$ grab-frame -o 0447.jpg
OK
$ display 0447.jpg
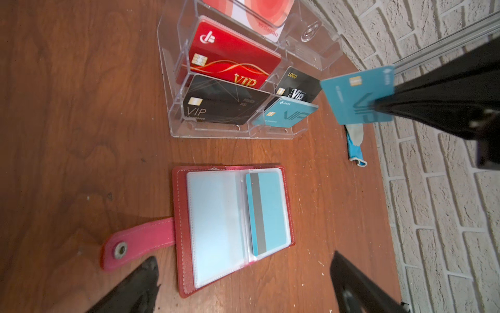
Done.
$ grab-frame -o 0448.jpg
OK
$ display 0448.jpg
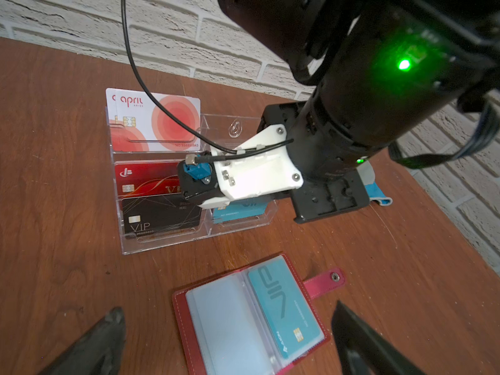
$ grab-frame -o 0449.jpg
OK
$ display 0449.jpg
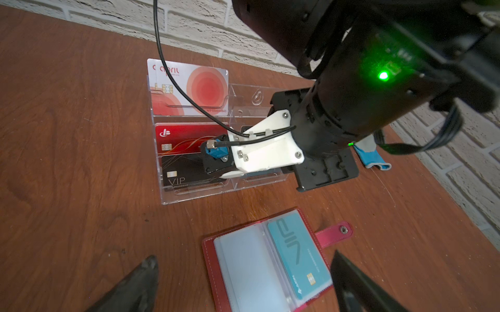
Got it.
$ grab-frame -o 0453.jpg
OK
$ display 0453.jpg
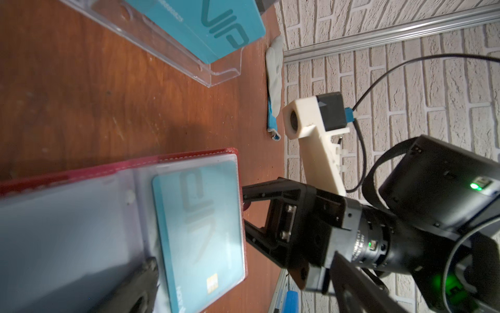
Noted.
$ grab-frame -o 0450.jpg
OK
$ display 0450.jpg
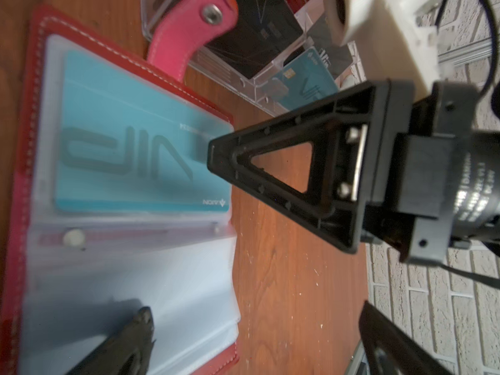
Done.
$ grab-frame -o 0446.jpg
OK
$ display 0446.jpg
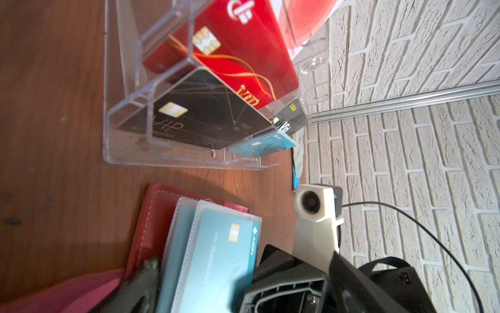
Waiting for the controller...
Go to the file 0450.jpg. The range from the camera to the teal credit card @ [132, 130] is 10 cm.
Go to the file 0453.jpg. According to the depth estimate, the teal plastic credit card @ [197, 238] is 10 cm from the camera.
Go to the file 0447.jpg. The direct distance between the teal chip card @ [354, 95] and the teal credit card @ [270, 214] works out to 15 cm.
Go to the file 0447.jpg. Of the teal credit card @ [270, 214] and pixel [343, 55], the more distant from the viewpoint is pixel [343, 55].
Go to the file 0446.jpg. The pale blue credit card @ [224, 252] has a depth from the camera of 10 cm.
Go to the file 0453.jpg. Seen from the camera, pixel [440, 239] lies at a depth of 15 cm.
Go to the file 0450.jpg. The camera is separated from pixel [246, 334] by 16 cm.
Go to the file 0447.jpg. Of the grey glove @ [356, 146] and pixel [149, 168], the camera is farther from the grey glove @ [356, 146].
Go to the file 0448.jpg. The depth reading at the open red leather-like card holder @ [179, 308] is 20 cm.
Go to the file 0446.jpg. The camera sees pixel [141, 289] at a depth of 7 cm.
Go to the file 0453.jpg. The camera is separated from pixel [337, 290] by 9 cm.
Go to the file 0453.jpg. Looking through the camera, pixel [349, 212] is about 12 cm away.
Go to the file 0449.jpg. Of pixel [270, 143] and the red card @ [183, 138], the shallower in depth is pixel [270, 143].
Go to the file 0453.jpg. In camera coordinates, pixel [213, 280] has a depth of 10 cm.
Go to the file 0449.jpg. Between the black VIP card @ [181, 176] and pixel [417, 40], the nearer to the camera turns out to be pixel [417, 40].
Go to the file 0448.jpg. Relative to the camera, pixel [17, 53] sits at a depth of 32 cm.
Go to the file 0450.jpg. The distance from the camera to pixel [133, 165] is 10 cm.
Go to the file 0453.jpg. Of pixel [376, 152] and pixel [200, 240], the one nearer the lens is pixel [200, 240].
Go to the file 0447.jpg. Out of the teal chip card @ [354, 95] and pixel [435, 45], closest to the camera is the teal chip card @ [354, 95].
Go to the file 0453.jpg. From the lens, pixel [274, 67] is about 38 cm away.
